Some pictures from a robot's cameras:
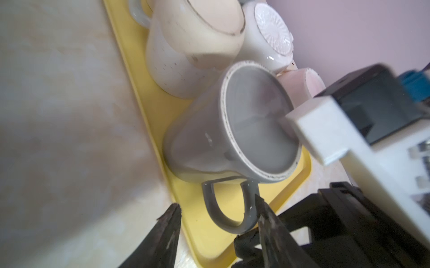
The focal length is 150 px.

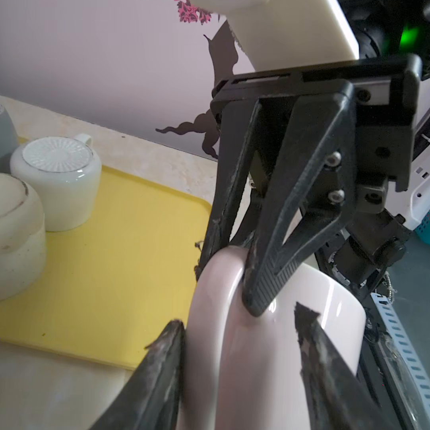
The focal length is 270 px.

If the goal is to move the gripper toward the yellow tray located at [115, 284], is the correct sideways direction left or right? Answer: left
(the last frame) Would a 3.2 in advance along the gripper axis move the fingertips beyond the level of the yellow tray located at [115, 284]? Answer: no
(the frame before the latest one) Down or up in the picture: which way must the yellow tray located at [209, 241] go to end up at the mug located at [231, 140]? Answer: up
